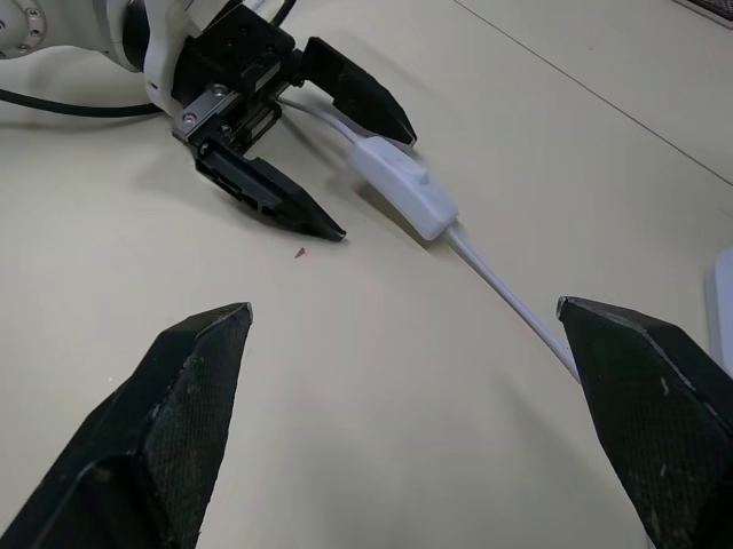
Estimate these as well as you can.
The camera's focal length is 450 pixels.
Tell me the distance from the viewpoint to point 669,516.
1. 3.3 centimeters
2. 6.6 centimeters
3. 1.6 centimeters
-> 2.
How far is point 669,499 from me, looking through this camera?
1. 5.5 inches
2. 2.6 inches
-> 2.
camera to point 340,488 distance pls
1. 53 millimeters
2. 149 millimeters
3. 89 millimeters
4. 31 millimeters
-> 2.
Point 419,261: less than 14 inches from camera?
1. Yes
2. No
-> 1.
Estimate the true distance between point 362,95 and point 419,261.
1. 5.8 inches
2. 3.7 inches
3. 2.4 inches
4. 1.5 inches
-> 2.
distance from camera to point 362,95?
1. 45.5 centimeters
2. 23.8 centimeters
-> 2.
